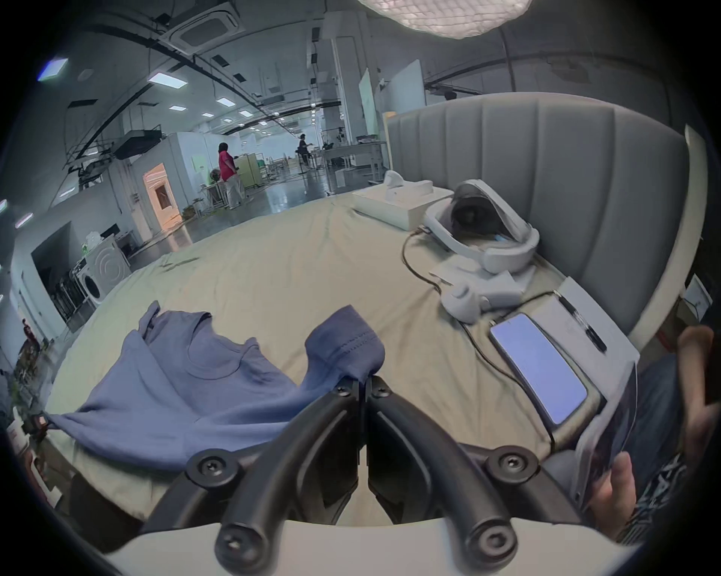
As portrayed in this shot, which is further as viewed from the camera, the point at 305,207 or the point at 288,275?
the point at 305,207

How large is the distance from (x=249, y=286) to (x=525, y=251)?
553 mm

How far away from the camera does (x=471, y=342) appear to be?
253mm

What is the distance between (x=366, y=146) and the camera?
9.319 feet

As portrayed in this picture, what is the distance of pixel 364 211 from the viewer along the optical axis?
2.190 ft

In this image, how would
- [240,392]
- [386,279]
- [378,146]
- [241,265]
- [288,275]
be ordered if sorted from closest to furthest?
[240,392] < [386,279] < [288,275] < [241,265] < [378,146]

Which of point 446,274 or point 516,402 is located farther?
point 446,274

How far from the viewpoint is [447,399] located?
0.658 feet

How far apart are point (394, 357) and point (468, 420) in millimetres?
118

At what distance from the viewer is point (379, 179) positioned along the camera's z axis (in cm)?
344.6

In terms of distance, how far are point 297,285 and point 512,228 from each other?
0.42 metres

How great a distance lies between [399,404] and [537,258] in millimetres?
463

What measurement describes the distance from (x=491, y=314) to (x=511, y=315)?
3.3 cm

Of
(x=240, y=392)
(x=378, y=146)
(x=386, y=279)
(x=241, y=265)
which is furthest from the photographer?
(x=378, y=146)

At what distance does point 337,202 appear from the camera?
0.86 metres

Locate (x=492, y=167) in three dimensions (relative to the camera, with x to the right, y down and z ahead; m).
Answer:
(0.316, -0.291, 0.395)

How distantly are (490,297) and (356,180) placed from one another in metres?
4.17

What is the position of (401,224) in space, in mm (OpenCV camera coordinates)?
(108, -169, 540)

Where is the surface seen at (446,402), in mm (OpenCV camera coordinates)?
(93, 124, 198)

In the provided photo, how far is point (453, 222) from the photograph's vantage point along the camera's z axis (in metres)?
0.41

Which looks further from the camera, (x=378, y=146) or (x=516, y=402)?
(x=378, y=146)

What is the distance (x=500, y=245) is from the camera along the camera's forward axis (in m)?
0.31

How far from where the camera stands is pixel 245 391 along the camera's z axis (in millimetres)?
232
